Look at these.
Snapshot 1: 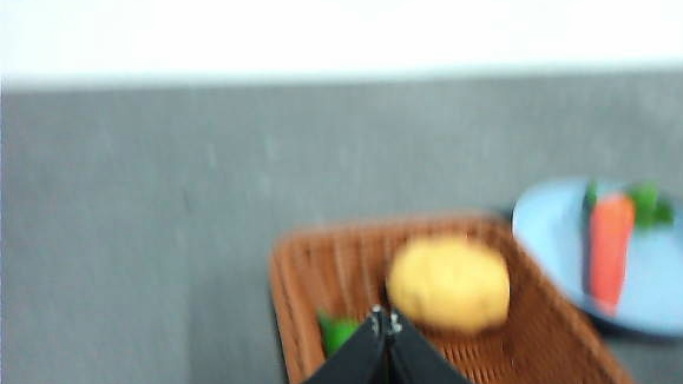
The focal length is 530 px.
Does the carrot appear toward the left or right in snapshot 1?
right
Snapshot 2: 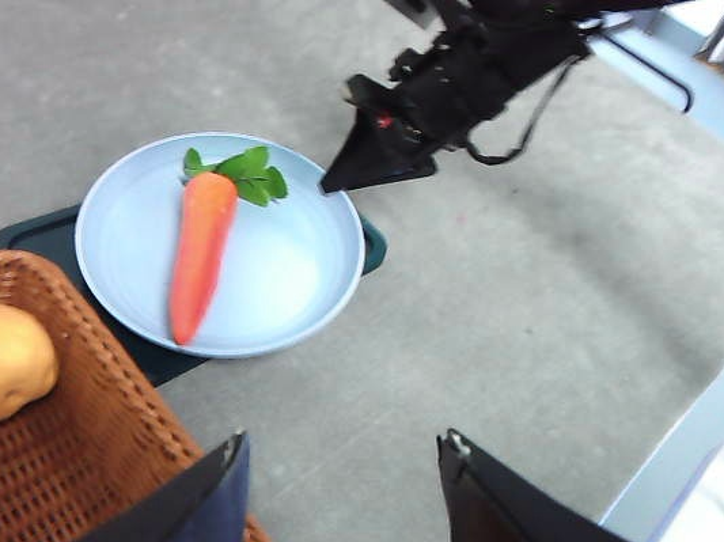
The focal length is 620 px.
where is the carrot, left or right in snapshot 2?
left
